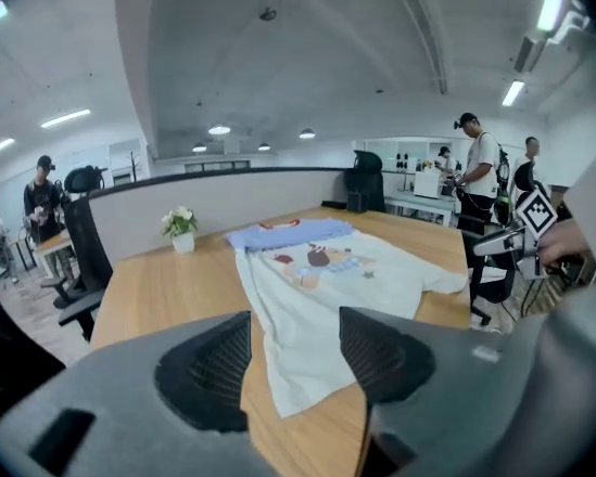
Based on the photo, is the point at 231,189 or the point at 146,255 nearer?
the point at 146,255

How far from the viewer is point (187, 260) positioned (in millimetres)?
424

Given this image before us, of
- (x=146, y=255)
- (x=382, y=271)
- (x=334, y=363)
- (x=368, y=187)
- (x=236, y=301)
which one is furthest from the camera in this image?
(x=368, y=187)

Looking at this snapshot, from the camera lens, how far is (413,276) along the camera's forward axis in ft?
1.079

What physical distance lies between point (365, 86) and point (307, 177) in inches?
194.08

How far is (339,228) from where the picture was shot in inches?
23.98

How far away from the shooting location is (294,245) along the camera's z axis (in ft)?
1.680

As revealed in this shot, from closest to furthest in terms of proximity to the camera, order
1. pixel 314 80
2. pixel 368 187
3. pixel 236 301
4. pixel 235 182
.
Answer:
pixel 236 301, pixel 235 182, pixel 368 187, pixel 314 80

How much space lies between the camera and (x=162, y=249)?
487mm

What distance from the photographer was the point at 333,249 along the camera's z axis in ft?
1.566

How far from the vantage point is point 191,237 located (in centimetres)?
46.3

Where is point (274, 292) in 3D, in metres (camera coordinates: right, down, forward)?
(-0.045, 0.103, 0.303)

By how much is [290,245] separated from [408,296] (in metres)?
0.347

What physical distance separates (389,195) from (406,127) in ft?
13.811

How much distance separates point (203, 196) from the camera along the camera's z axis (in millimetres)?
574

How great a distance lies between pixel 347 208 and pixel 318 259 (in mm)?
593

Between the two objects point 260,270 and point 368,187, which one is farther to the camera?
point 368,187

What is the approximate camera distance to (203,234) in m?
0.616

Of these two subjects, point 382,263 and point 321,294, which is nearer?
point 321,294

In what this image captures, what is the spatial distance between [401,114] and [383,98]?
2.526 feet

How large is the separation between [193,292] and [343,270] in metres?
0.337

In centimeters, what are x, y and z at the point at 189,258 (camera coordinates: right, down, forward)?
(-32.7, 6.3, 43.7)

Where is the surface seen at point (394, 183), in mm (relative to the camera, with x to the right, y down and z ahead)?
(1405, -783, 2123)
